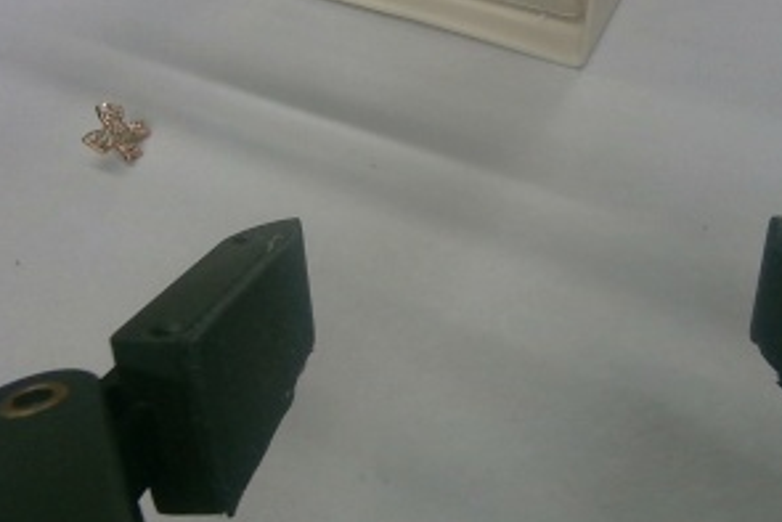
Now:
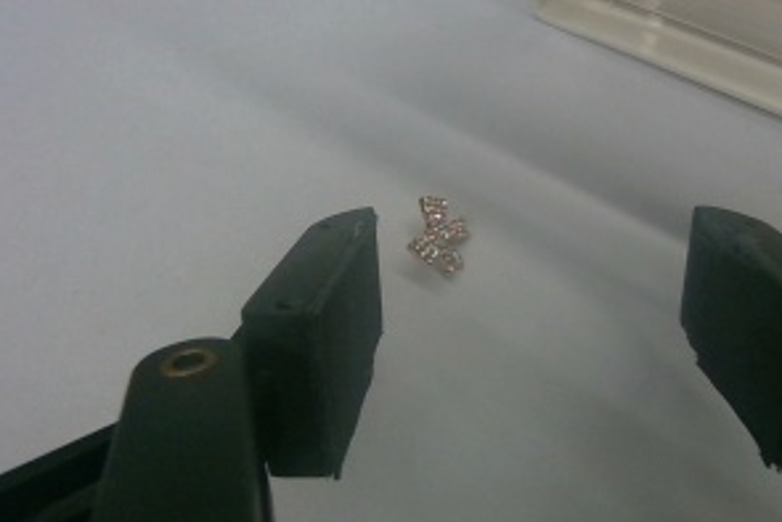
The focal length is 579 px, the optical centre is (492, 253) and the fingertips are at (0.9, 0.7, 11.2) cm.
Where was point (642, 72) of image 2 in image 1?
[315, 4]
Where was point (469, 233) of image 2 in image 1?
[151, 130]
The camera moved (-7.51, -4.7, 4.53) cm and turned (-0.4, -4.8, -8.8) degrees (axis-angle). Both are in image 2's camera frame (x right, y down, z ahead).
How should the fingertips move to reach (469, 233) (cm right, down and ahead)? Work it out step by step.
In image 1: (151, 130)
Lens distortion: small
With the camera's turn undone = (151, 130) rotated by (0.4, 4.8, 8.8) degrees = (234, 86)
Parallax in x = 234 - 469 = -235 px
Pixels from centre = 234 - 492 = -258 px
Depth = (focal length * move right - pixels from centre * move ahead) / parallax = (579 * (-7.51) - (-258) * 4.53) / (-235) = (-4348.29 - (-1168.74)) / (-235) = -3179.55 / (-235) = 13.5 cm
Right of the camera = (x - centre x) * depth / focal length = (469 - 492) * 13.5 / 579 = -0.5 cm
Down from the camera = (y - centre y) * depth / focal length = (233 - 253) * 13.5 / 579 = -0.5 cm
Offset = (right, down, depth) - fingertips = (-0.5, -0.5, 13.5) - (0.9, 0.7, 11.2) = (-1.4, -1.2, 2.3) cm
Would closing now pinch that exact spot? no
